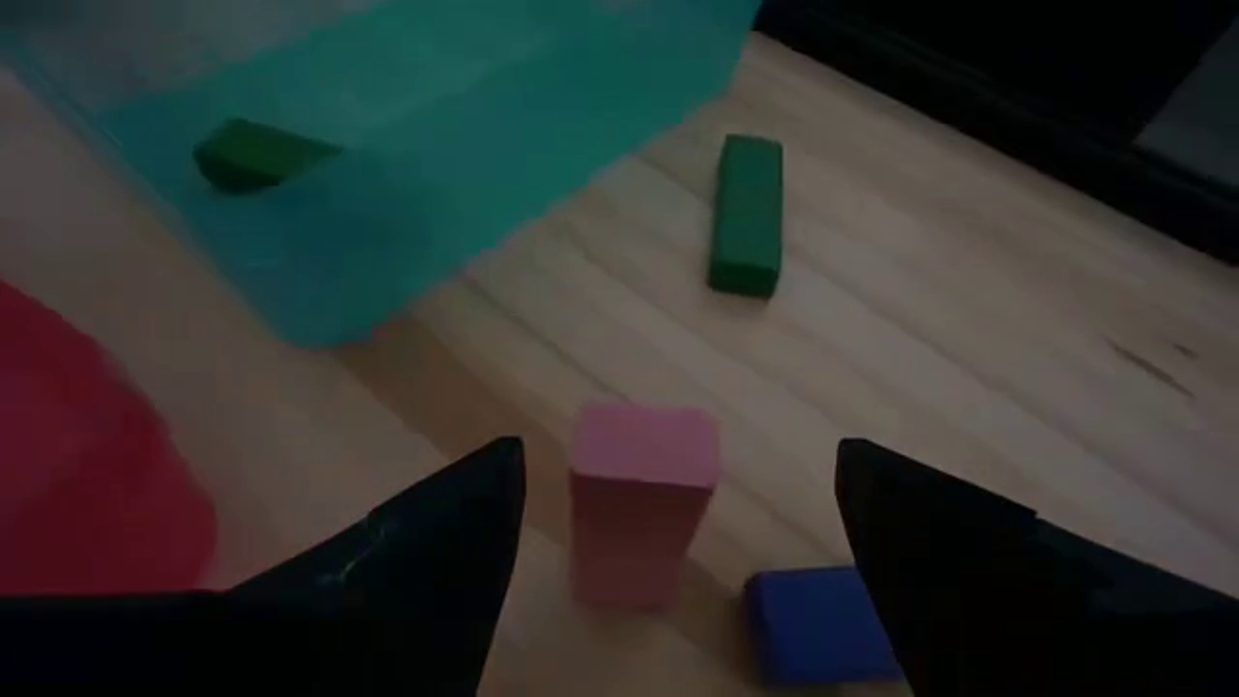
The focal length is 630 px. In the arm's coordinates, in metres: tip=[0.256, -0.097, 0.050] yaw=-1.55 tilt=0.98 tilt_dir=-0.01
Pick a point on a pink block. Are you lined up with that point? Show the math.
Pink block: at (643, 498)
Going straight down, the gripper lands at: (686, 457)
Gap right in the picture ≈ -0.007 m
Gap up in the picture ≈ -0.006 m
Picture right, in the arm's axes = (cos(yaw), sin(yaw)) = (cos(-1.55), sin(-1.55)) = (0.021, -1.000)
Picture up, in the arm's axes = (-sin(yaw), cos(yaw)) = (1.000, 0.021)
Move = gap right * picture right + gap up * picture up = -0.007 * (0.021, -1.000) + (-0.006) * (1.000, 0.021) = (-0.006, 0.007) m
Goal = tip + move = (0.256, -0.097) + (-0.006, 0.007) = (0.250, -0.090) m
Length of the move = sqrt((-0.006)^2 + 0.007^2) = 0.009 m
Lined up (within 0.02 m)? 0.009 < 0.02, so yes
